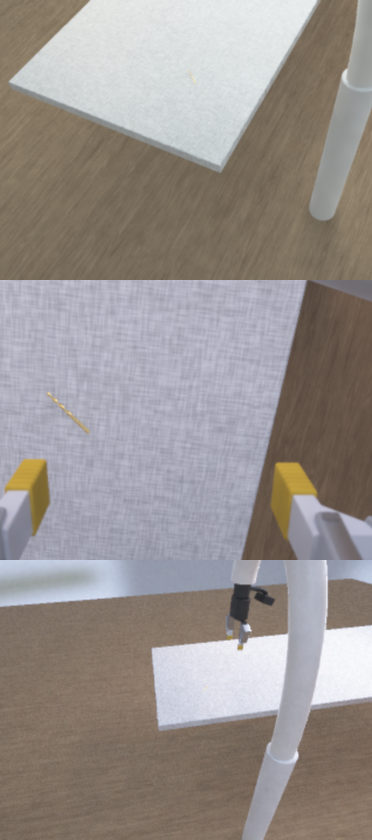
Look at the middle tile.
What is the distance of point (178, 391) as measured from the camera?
383mm

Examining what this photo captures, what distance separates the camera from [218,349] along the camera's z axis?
0.369 metres

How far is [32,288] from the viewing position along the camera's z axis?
337 mm

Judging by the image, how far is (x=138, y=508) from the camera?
433 millimetres

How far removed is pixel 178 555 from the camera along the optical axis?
460 mm
